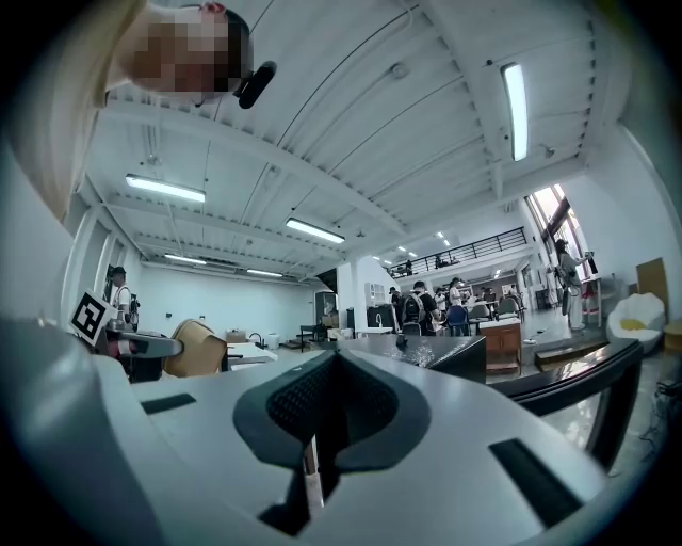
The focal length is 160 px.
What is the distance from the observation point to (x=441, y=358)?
241 mm

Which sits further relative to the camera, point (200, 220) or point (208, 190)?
point (200, 220)

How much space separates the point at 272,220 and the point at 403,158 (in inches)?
98.11

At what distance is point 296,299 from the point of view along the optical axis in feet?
18.524

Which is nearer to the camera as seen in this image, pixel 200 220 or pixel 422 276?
pixel 200 220

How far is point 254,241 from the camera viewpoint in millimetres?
3683

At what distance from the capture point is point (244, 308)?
489.1 cm

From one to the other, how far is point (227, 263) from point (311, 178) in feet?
13.955

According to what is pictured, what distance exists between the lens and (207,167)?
1574 mm

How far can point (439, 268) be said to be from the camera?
526.4 cm

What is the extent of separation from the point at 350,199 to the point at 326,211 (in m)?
0.691

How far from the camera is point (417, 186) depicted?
87.72 inches

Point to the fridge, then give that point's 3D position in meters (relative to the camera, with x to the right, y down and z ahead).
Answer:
[449, 352], at (0.222, 0.165, 0.271)

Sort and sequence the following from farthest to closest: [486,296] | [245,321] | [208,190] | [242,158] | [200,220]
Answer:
[245,321], [486,296], [200,220], [208,190], [242,158]

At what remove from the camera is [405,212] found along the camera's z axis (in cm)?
292.6

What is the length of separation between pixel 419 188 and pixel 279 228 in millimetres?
2789

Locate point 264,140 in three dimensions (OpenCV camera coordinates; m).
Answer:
(-0.839, -1.471, 1.425)

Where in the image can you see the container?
(196, 347)

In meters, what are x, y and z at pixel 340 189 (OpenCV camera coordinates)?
(0.013, -1.158, 2.142)
